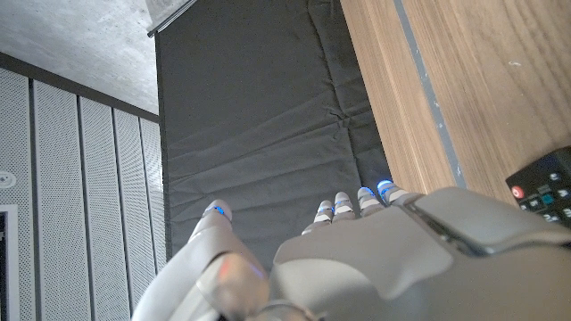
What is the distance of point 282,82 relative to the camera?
708mm

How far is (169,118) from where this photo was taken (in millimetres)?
901

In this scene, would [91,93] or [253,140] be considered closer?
[253,140]

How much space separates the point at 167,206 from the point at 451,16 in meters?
0.960

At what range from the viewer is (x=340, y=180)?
60.2 cm

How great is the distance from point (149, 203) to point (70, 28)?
1045mm

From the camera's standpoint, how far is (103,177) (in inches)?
50.61

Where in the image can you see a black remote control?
(546, 184)

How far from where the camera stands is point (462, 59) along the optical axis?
17.2 centimetres

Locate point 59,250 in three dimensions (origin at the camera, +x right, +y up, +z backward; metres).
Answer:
(-1.182, -0.381, -1.030)

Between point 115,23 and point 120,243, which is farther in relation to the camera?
point 120,243

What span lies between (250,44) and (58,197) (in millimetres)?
1271

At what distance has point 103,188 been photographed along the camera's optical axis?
1.271 m

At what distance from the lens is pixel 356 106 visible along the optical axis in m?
0.599

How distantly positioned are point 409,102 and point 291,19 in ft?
1.974

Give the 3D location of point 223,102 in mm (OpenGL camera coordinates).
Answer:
(-255, 255, -801)

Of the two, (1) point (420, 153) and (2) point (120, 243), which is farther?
(2) point (120, 243)

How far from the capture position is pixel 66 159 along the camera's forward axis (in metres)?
1.128
